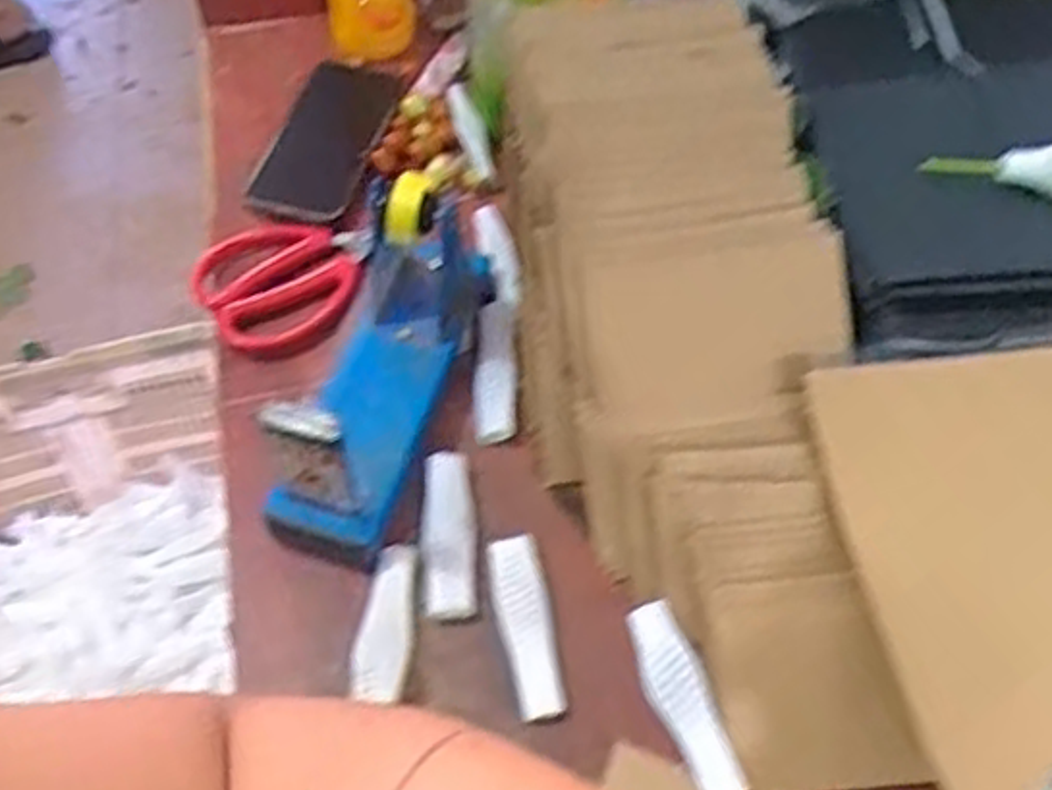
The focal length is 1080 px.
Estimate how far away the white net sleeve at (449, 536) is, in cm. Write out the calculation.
Edge pixels: (449, 451), (448, 621)
True size ~ 9.1 cm
Size in pixels = sqrt((449 - 448)**2 + (621 - 451)**2) = 170 px
Distance from the camera = focal length * true size / size in pixels = 1080 * 9.1 / 170 = 57.8 cm
